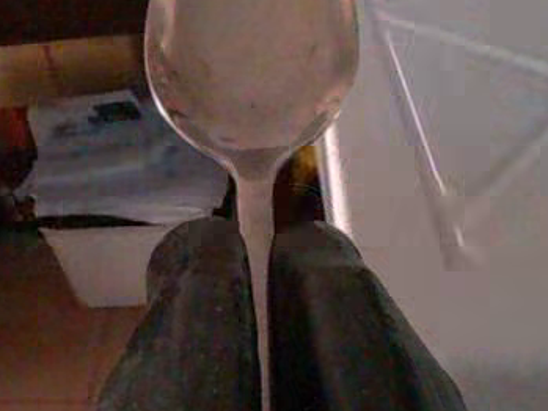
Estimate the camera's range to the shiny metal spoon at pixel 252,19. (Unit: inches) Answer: 4.8in
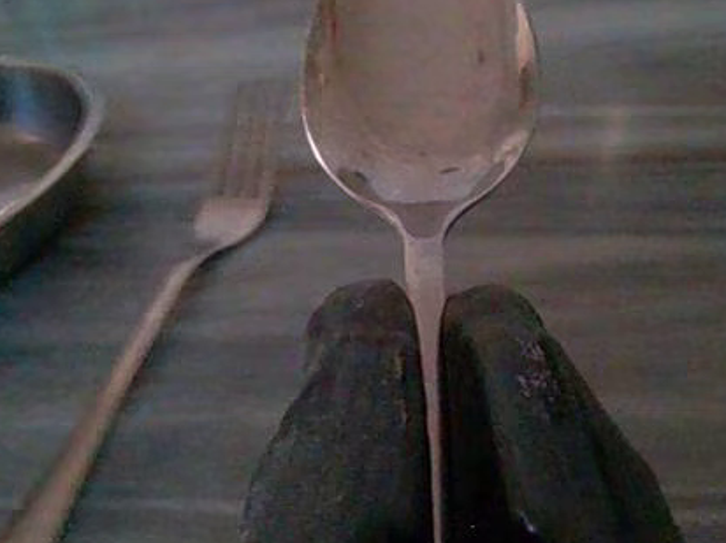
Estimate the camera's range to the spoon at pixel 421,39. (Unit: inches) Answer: 4.9in
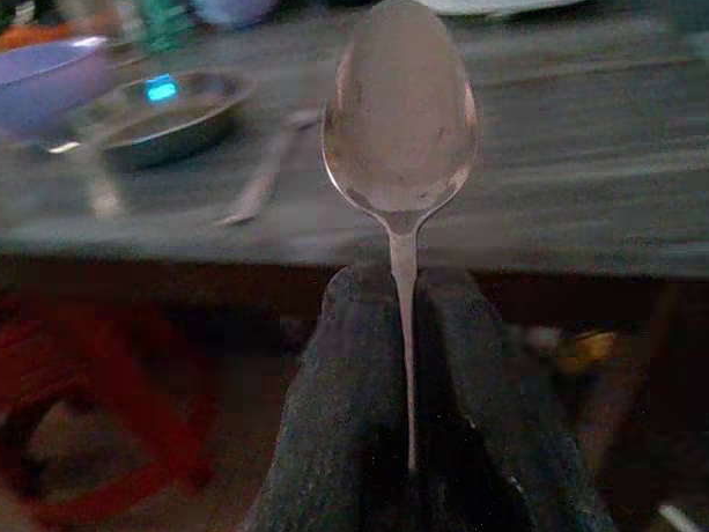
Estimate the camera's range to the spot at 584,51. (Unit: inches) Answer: 15.6in
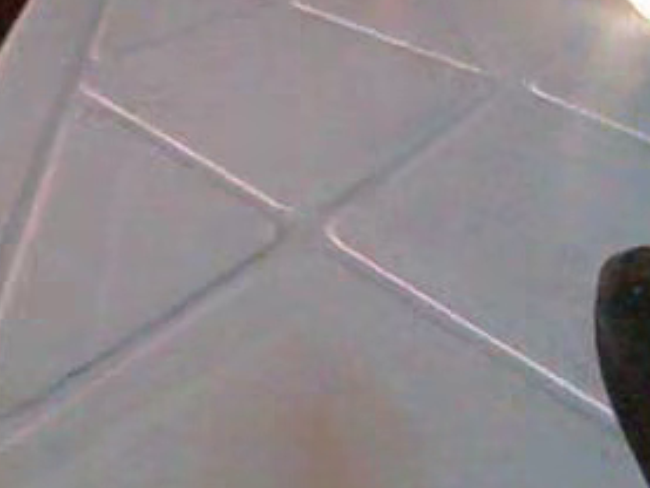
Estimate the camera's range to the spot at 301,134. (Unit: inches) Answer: 10.2in
